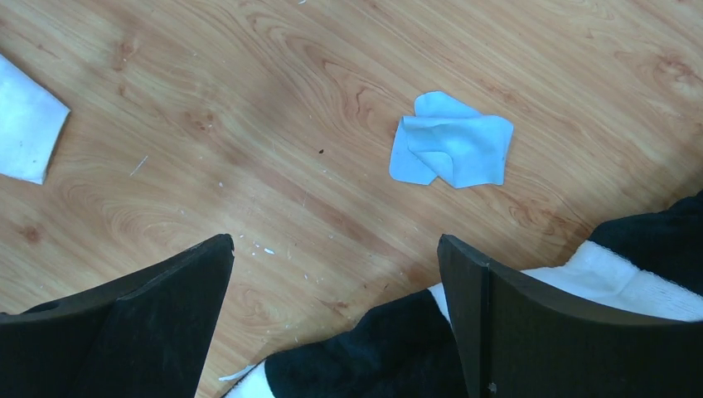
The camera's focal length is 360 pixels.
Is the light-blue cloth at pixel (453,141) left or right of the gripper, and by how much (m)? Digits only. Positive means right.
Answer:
0.094
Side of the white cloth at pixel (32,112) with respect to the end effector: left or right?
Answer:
left
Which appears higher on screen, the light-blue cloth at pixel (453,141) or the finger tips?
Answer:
the light-blue cloth at pixel (453,141)
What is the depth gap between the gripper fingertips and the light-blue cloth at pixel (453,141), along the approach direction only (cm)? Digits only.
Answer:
14.9
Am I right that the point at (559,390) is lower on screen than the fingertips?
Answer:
yes
